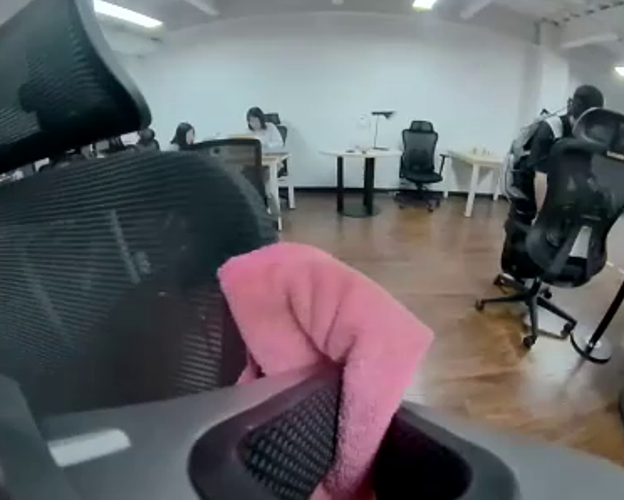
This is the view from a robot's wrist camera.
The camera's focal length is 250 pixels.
How far away from the viewer does the cloth located at (327, 328) sit?
Answer: 0.10m
How far away from the viewer does the surface at (240, 406) sit?
Answer: 0.07m
How far away from the viewer does the surface at (319, 138) sit?
Answer: 3.39m
How far away from the viewer does the surface at (532, 373) sit?
Answer: 0.93m
